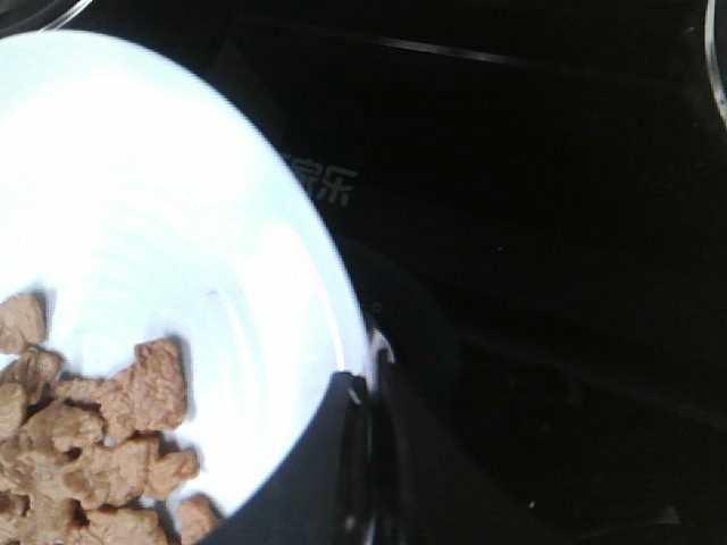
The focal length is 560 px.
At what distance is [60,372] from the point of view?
0.16m

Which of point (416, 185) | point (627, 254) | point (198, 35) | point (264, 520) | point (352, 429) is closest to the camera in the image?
point (264, 520)

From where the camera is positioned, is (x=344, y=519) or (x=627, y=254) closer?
(x=344, y=519)

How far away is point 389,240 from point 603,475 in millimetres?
104

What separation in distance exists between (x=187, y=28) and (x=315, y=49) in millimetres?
66

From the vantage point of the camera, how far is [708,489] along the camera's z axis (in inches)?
6.56

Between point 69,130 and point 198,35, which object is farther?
point 198,35

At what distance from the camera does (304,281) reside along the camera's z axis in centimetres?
12.2

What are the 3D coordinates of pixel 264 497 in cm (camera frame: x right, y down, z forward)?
(-1.2, 3.0, 7.1)

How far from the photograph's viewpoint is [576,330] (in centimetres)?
18.6

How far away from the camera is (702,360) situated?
175 mm

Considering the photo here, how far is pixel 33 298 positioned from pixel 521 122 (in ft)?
0.56

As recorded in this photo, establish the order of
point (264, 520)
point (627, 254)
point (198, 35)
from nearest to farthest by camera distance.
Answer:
point (264, 520) → point (627, 254) → point (198, 35)

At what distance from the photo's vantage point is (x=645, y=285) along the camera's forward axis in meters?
0.18

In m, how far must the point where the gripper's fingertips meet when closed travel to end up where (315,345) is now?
0.02

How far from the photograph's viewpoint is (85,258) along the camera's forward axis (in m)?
0.16

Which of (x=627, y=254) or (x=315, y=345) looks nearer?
(x=315, y=345)

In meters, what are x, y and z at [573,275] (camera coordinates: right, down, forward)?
(0.072, 0.005, 0.191)

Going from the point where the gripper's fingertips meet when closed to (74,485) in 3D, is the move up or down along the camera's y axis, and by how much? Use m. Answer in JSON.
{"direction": "down", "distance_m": 0.025}

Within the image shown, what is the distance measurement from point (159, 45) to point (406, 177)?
138 millimetres

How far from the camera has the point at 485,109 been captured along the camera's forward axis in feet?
0.69

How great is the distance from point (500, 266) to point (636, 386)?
57mm

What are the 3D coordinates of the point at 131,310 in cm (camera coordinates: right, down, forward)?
(-6.3, 1.4, 15.4)

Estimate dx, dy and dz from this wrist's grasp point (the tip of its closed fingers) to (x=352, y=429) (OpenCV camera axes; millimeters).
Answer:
(-4, -5, -29)

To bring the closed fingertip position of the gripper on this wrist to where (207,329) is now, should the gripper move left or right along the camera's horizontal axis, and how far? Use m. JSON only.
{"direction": "left", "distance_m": 0.043}

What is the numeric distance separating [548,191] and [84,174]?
0.487 ft

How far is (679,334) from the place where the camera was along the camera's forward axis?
0.18 m
